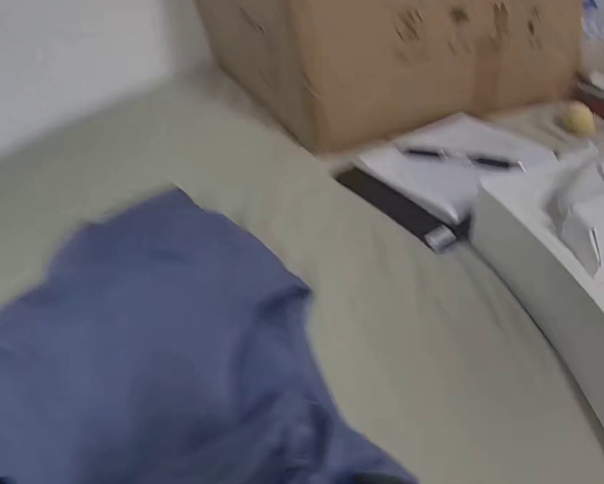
Question: Between point column 321, row 242 and point column 10, row 6, which is nearer the lens? Tell me briefly.
Answer: Going with point column 321, row 242.

Question: Measure point column 253, row 341 to point column 479, row 146, straight line. Tell me briefly.
Answer: About 0.359 m, straight-line.

Question: How long would a straight line from point column 124, row 271 to point column 18, row 217 be? Tell me briefly.
Answer: They're about 0.318 m apart.

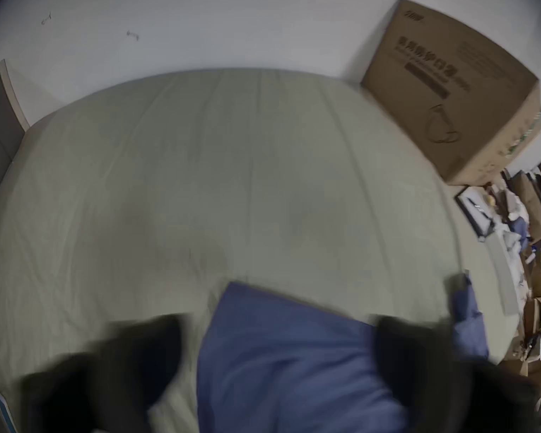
Question: Between point column 426, row 170 and point column 447, row 295, which is nearer the lens? Tell me briefly.
Answer: Going with point column 447, row 295.

Question: Measure point column 330, row 124 to point column 339, row 396, straight line. Tell me briefly.
Answer: About 0.535 m, straight-line.

Question: How long would a straight line from point column 160, row 285 to point column 200, row 101 be? Tell me briefly.
Answer: They're about 0.415 m apart.

